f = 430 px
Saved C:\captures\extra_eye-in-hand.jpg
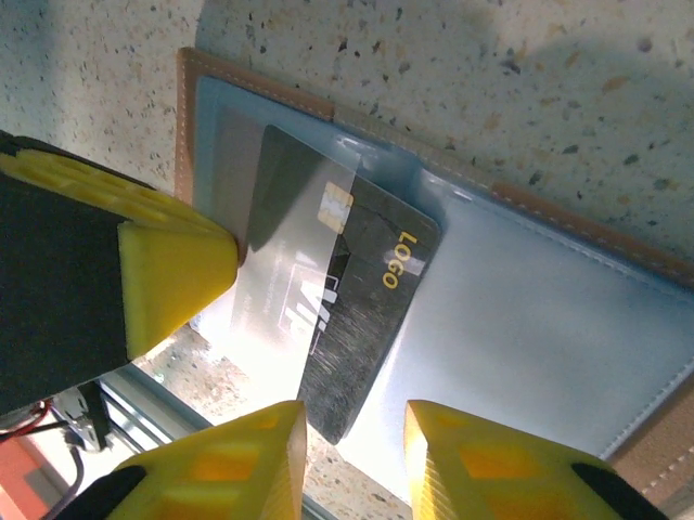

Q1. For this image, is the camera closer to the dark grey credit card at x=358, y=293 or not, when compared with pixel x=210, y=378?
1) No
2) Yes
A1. 2

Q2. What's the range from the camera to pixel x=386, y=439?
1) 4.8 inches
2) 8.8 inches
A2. 1

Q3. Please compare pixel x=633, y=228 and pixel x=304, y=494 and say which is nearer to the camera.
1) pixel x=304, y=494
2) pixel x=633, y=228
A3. 2

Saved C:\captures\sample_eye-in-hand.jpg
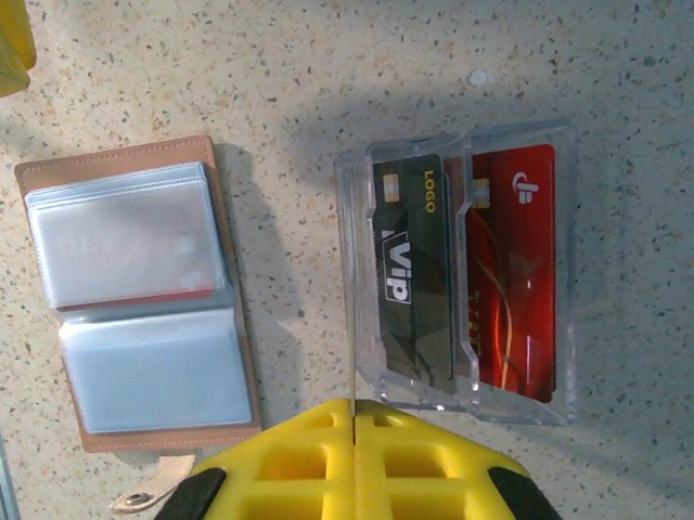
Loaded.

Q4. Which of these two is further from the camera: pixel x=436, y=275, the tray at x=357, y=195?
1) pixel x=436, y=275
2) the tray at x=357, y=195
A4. 2

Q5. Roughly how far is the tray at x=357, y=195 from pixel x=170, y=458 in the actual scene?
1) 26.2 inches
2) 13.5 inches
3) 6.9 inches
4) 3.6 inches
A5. 3

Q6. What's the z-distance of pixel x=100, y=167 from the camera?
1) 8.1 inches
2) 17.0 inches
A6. 1

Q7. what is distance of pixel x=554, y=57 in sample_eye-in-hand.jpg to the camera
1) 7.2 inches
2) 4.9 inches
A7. 1

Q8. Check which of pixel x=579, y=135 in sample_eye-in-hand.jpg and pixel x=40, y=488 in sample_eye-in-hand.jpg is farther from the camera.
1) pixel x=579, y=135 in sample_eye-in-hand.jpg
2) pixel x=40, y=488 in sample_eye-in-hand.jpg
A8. 2

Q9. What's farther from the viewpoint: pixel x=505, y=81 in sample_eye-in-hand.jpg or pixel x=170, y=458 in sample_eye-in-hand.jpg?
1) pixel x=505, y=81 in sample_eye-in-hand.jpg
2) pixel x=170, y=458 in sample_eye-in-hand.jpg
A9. 2

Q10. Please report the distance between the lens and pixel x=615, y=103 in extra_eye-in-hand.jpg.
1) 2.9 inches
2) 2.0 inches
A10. 1

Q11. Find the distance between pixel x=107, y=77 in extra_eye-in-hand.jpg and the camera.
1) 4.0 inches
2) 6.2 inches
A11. 2

